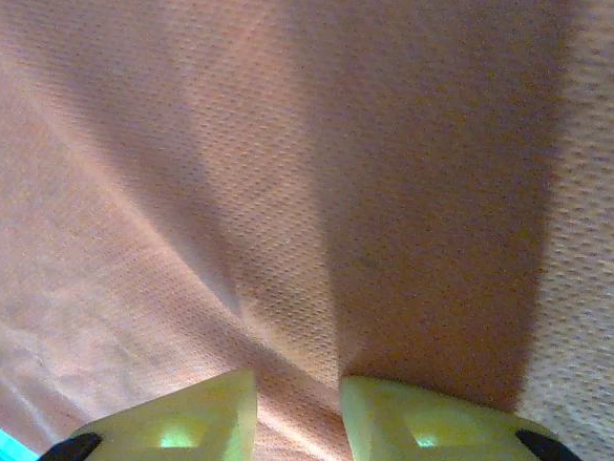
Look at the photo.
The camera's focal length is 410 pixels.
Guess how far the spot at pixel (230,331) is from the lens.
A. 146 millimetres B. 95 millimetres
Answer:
B. 95 millimetres
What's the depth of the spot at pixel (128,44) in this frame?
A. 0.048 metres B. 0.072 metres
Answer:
B. 0.072 metres
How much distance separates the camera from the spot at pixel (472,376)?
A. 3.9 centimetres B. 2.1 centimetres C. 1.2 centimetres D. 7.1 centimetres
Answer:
D. 7.1 centimetres
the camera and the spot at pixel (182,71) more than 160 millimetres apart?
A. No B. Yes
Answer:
A. No
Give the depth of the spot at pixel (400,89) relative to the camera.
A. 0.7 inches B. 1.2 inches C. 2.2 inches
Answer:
C. 2.2 inches
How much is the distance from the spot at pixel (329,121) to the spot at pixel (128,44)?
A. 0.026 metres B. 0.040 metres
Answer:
B. 0.040 metres
